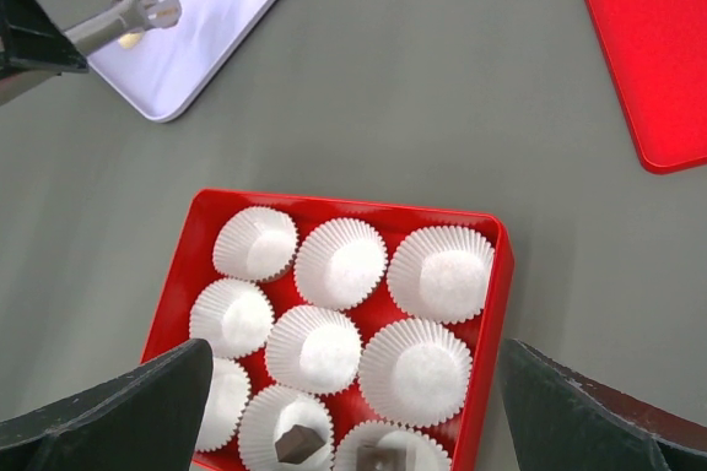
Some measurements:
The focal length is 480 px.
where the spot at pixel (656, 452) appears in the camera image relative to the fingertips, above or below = below
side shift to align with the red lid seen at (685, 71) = 224 millimetres to the right
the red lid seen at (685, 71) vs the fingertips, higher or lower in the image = higher
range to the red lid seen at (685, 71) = 327 millimetres
